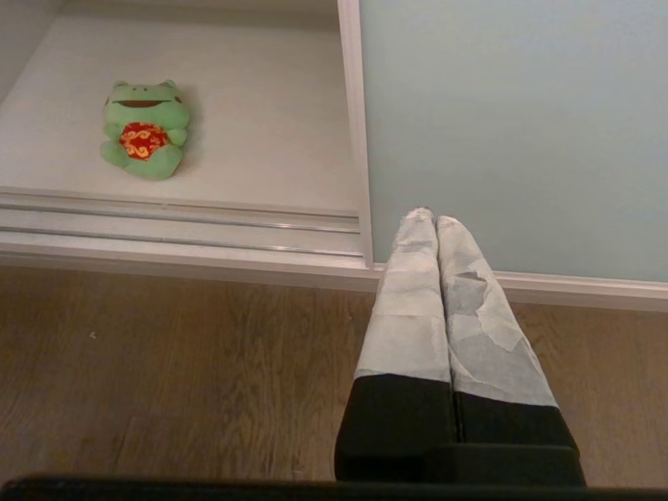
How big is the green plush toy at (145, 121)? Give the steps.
Actual size: about 15.3 cm
Edge pixels: (141, 176), (149, 85)
Size in pixels = sqrt((149 - 141)^2 + (176 - 85)^2) = 91 px
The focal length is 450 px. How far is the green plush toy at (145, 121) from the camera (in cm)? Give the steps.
Depth = focal length * actual size / size in pixels = 450 * 15.3 / 91 = 75.7 cm
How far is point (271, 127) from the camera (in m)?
0.789
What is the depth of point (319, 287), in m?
0.741
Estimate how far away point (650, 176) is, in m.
0.457
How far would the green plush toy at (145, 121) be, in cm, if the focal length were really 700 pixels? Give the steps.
Depth = focal length * actual size / size in pixels = 700 * 15.3 / 91 = 117.7 cm
